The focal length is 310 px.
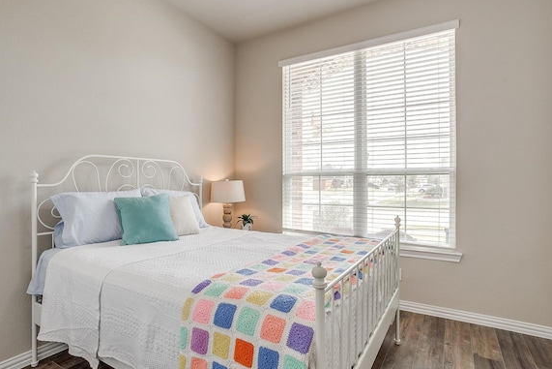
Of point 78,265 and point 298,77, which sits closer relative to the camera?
point 78,265

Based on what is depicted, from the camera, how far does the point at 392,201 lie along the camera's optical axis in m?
2.97

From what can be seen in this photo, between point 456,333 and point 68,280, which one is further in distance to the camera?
point 456,333

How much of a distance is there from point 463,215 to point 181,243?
229 centimetres

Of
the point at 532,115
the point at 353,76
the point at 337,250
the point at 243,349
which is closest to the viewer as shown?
the point at 243,349

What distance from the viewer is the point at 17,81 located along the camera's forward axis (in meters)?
2.01

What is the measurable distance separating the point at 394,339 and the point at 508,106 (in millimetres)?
1998

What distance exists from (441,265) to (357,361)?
5.67 ft

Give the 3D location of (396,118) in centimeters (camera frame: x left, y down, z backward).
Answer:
(-113, -61, -293)

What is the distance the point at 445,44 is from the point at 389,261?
6.48 ft

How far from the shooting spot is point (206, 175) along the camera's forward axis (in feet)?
11.5

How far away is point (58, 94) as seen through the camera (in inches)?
87.0

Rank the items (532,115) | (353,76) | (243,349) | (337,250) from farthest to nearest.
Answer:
(353,76), (532,115), (337,250), (243,349)

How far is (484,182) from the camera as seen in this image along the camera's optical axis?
2.55 meters

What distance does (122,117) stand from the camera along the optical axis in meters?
2.63

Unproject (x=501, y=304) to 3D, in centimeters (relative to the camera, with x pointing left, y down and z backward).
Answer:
(-180, 96, -249)

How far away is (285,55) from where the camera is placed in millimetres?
3566

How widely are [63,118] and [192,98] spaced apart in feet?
4.42

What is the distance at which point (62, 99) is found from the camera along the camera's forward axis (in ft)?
7.31

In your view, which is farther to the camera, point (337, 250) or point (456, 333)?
point (456, 333)

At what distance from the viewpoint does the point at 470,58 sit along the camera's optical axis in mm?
2608

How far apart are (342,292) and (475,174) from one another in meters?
2.05

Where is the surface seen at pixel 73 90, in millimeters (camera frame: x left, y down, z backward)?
(1472, -682, -2299)
